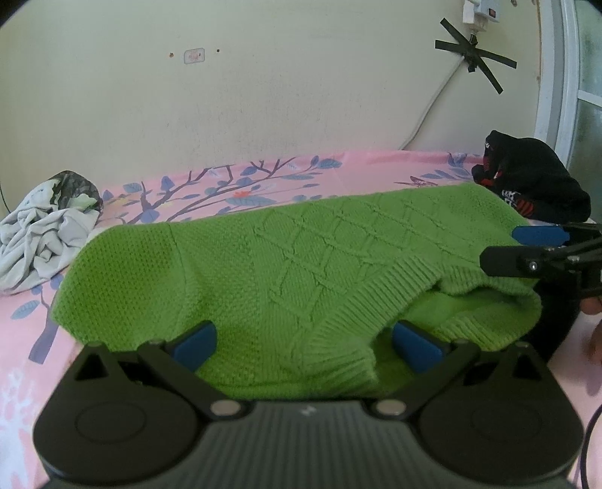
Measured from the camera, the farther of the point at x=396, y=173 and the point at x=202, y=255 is the point at x=396, y=173.
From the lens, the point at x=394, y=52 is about 39 cm away.
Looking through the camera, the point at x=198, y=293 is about 16 cm away.
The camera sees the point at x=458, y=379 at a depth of 7 cm.
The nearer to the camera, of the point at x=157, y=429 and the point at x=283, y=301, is the point at x=157, y=429.
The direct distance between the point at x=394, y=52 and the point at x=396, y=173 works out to 23 cm.
